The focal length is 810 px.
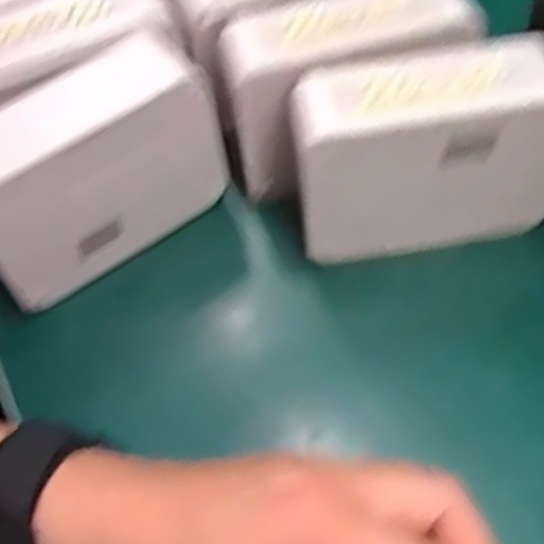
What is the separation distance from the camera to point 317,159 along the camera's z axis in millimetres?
366

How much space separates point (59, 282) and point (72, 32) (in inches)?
5.00

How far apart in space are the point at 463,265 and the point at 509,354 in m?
0.059

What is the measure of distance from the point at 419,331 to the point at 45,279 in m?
0.217

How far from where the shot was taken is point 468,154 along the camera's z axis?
0.377m

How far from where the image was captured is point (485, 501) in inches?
19.12

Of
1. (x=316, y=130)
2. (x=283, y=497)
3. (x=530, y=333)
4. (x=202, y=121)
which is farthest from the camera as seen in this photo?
(x=530, y=333)

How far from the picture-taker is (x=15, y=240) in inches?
15.12

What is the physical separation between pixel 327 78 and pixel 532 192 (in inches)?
4.76

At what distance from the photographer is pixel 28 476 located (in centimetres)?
28.9

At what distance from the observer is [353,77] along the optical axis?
372 mm

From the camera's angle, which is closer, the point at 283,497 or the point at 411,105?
the point at 283,497

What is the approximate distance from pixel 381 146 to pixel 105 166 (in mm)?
130

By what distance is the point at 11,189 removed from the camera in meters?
0.358

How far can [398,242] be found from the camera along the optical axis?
43.1cm

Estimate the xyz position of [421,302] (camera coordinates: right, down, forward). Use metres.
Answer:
(0.087, 0.018, 0.476)

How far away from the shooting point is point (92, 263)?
1.407ft

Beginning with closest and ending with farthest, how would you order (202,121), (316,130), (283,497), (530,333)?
(283,497)
(316,130)
(202,121)
(530,333)

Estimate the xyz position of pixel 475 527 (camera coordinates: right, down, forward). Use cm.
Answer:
(7.3, 9.2, 29.7)

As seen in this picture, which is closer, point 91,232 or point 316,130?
point 316,130

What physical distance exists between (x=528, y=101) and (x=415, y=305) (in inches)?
6.16

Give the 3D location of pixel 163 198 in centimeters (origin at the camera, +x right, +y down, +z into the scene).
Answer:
(-5.7, -3.9, 42.7)
